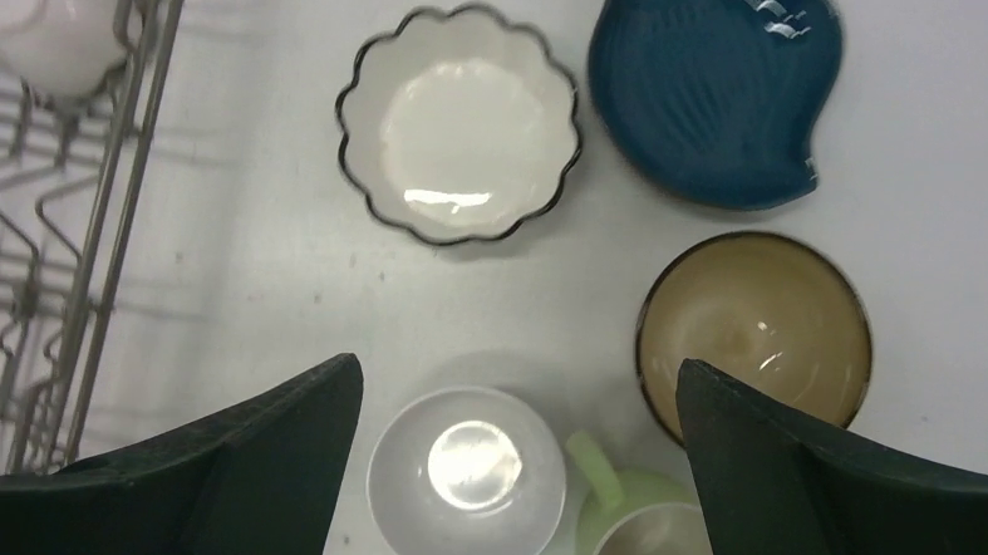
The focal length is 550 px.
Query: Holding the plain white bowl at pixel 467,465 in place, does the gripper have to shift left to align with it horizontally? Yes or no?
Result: Yes
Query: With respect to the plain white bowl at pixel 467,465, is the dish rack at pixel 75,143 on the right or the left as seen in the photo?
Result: Left
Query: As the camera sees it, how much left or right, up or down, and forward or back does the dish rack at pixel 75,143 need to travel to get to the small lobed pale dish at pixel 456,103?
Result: 9.7 inches right, 1.0 inches up and 0.0 inches back
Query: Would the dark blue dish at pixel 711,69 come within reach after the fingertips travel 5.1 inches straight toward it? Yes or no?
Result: No
